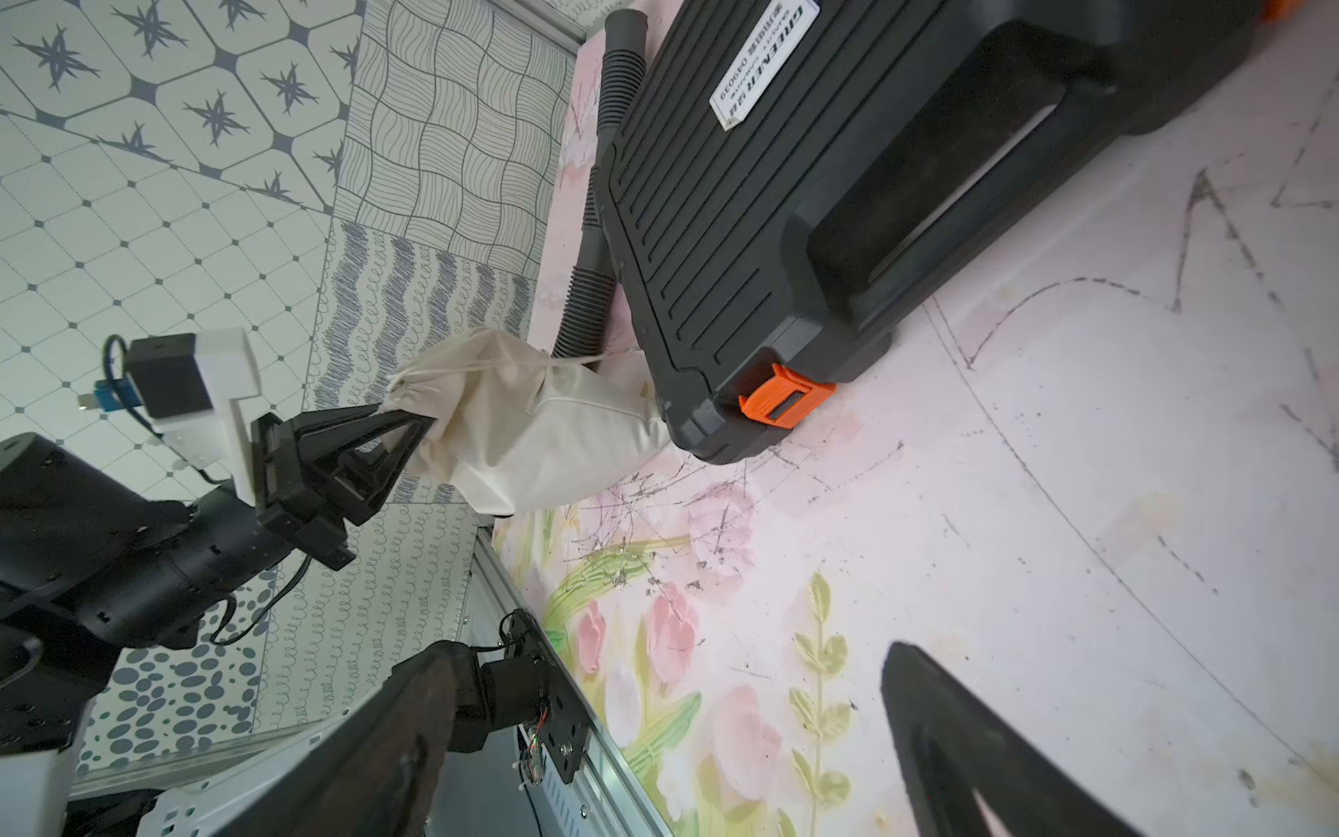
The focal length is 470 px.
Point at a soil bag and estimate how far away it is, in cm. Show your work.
Location: (535, 426)
Opposite edges: (495, 329), (552, 507)
Apparent size = √((552 - 495)² + (507 - 329)²) = 187 px
Real size ≈ 14.4 cm
Distance from the camera = focal length · real size / apparent size = 470 · 14.4 / 187 = 36.2 cm
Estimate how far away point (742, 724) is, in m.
0.319
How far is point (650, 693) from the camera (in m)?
0.397
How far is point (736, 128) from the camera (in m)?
0.275
